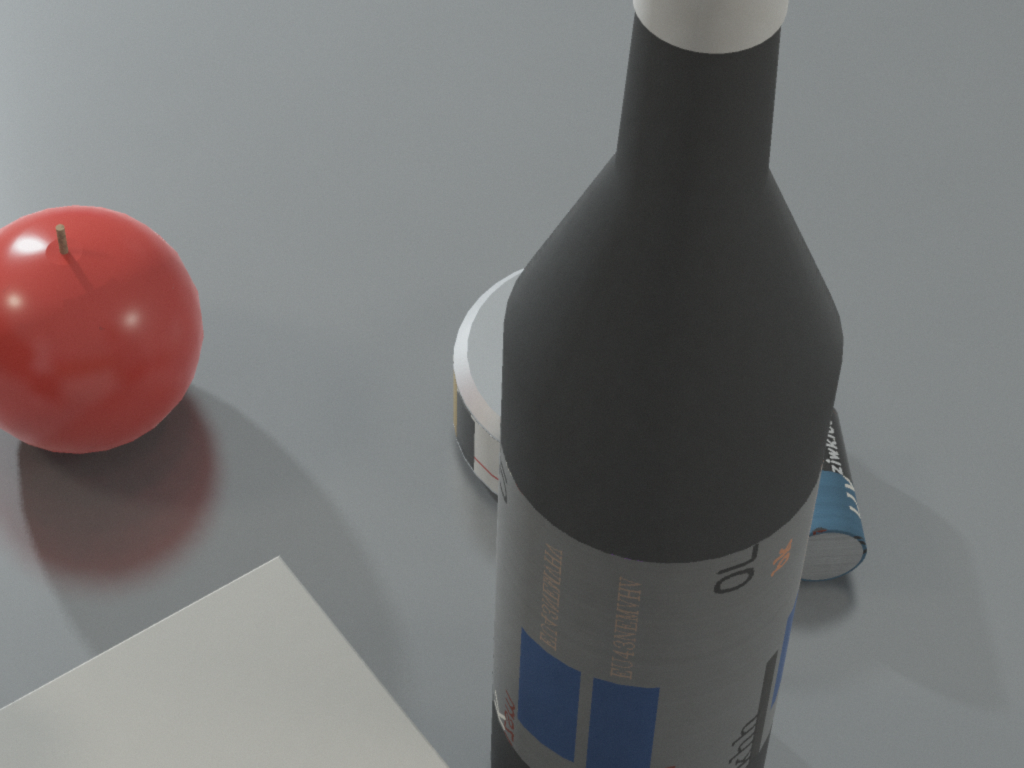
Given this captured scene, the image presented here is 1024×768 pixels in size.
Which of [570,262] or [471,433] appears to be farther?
[471,433]

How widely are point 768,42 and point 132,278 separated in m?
0.297

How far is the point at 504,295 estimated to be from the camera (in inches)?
30.17

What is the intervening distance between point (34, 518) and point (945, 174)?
0.327 metres

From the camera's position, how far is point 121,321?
0.722 meters

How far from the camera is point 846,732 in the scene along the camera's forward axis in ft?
2.332

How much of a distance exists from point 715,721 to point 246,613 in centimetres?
12.6

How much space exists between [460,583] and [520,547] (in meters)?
0.153

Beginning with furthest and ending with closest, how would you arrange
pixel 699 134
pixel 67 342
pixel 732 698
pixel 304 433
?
pixel 304 433
pixel 67 342
pixel 732 698
pixel 699 134

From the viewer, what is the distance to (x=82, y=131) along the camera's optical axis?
33.71 inches

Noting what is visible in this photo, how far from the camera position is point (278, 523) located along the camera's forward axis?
29.64 inches

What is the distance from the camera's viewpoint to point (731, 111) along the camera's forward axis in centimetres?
48.7

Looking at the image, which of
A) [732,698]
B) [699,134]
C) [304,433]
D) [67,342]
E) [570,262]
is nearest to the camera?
[699,134]

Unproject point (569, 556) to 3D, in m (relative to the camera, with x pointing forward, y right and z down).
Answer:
(0.573, 0.013, 0.039)

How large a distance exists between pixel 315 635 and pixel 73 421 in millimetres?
123

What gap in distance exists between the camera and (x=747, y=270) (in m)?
0.518

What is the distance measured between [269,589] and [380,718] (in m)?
0.050

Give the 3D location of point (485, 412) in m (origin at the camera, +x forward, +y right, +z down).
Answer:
(0.739, -0.008, 0.008)

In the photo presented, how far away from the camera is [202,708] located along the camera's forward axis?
635mm

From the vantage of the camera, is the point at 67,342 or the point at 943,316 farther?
the point at 943,316

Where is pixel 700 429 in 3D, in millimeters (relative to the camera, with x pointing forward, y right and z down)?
(531, 40, 10)

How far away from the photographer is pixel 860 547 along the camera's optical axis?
2.400ft
